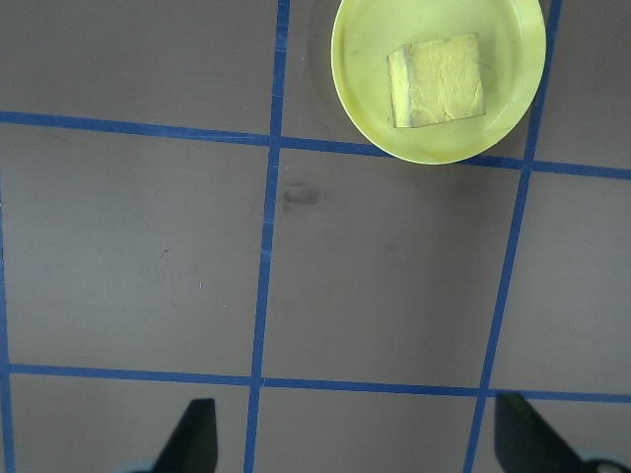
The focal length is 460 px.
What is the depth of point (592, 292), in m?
0.461
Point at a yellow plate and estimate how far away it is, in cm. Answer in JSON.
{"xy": [364, 58], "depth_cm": 39.4}
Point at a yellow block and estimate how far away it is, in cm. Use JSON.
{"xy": [436, 81], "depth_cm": 34.6}
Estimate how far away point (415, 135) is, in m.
0.408
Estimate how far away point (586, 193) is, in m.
0.437
